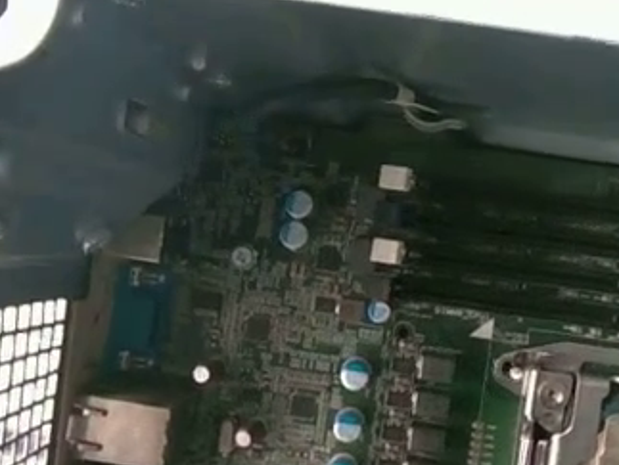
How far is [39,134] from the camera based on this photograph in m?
0.114

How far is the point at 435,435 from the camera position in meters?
0.216

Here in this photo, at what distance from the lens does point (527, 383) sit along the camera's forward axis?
0.215 meters

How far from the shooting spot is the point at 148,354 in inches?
8.93

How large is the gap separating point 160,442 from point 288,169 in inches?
3.31

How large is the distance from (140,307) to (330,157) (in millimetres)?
70

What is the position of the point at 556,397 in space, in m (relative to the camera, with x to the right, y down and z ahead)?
(0.071, 0.047, 0.211)

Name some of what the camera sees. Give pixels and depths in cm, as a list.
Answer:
- silver cpu cover [537, 460]: 21.3 cm

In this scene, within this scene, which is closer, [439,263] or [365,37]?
[365,37]

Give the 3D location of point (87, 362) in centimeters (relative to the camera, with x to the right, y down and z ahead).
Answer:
(-5.9, 3.5, 20.8)

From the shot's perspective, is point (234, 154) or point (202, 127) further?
point (234, 154)

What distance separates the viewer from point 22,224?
0.430ft

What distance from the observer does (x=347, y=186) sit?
0.225m

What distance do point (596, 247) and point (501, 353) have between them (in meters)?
0.042

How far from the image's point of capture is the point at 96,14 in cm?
11.1

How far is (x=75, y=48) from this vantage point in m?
0.111

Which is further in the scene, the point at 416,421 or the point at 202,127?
the point at 416,421

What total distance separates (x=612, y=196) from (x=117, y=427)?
15.1cm
